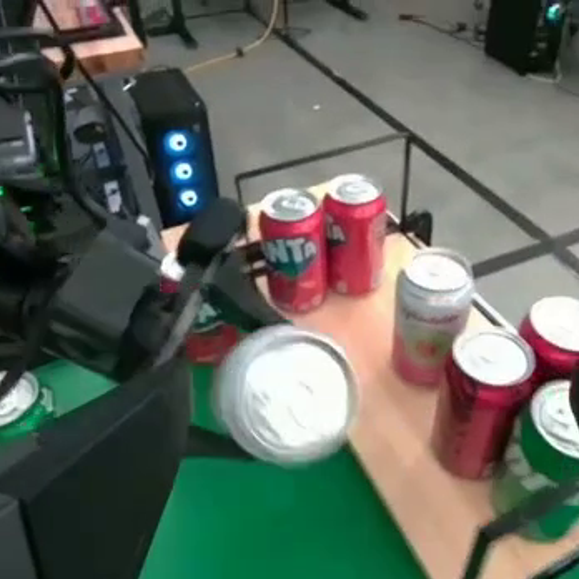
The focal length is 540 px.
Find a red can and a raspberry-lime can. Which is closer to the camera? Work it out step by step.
Red can: at (488, 385), depth ~ 36.0 cm
Raspberry-lime can: at (291, 210), depth ~ 51.4 cm
Depths: 36.0 < 51.4
Closer to the camera: red can
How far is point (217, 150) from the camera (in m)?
2.662
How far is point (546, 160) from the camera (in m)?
2.508
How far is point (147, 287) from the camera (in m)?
0.259
